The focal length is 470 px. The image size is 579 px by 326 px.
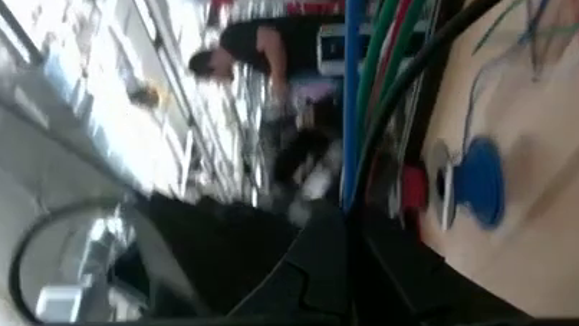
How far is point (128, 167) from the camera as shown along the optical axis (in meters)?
3.397

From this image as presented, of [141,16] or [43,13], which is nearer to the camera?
[43,13]

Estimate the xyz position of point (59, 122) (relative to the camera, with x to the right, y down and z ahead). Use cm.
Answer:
(-138.4, -24.5, 283.2)

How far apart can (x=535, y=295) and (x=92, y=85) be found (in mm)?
3155

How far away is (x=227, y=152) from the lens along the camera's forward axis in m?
3.827

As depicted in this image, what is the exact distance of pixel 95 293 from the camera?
115.90 inches

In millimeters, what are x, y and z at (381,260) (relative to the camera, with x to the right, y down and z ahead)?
(15, 16, 74)

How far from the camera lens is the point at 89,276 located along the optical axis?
2.985m

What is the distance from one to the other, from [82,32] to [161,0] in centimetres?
68.1

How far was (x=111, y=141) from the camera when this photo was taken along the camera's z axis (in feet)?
10.598

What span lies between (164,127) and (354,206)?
3.779m

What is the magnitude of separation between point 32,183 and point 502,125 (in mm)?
2848

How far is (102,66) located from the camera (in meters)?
3.095

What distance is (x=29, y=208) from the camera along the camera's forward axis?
2.655 meters

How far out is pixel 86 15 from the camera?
2930 millimetres

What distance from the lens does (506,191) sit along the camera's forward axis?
12.40 inches

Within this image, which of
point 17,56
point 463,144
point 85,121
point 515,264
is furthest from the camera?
point 85,121

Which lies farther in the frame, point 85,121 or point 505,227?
point 85,121

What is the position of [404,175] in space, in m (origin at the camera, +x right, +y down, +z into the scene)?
(0.135, 0.015, 0.540)

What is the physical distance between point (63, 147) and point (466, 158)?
9.713 ft

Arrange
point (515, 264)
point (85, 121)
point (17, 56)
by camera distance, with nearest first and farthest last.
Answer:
point (515, 264), point (17, 56), point (85, 121)

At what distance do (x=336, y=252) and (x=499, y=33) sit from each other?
0.952ft
